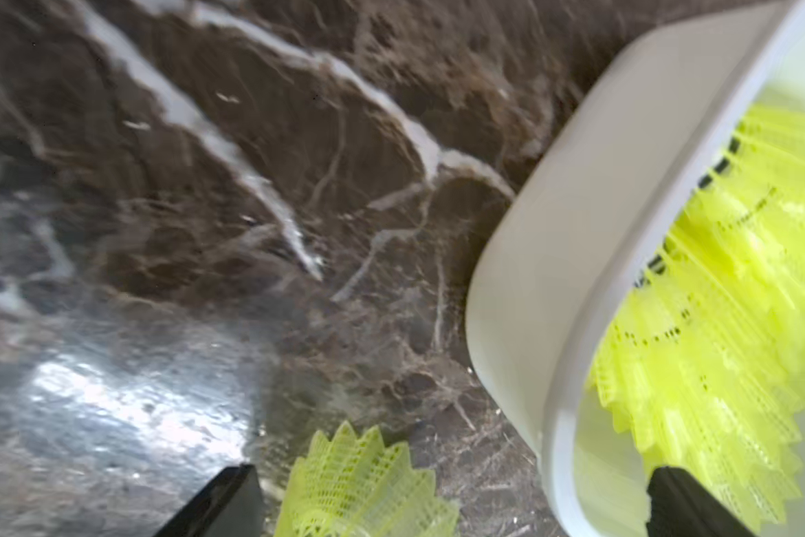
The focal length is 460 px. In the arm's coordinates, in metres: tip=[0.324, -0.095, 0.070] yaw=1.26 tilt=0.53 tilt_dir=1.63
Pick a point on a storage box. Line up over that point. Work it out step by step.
Storage box: at (641, 214)
Spot straight below the gripper: (359, 346)
Offset right in the image ≈ 0.045 m
Offset up in the image ≈ 0.049 m
Image right, in the arm's axes = (cos(yaw), sin(yaw)) = (cos(1.26), sin(1.26)) = (0.306, 0.952)
Image up, in the arm's axes = (-sin(yaw), cos(yaw)) = (-0.952, 0.306)
Move = offset right * image right + offset up * image up = 0.045 * (0.306, 0.952) + 0.049 * (-0.952, 0.306) = (-0.033, 0.058) m
New position = tip + move = (0.324, -0.095) + (-0.033, 0.058) = (0.291, -0.037) m
Distance to move = sqrt((-0.033)^2 + 0.058^2) = 0.067 m
Lined up to begin with (within 0.02 m)? 0.067 >= 0.02, so no
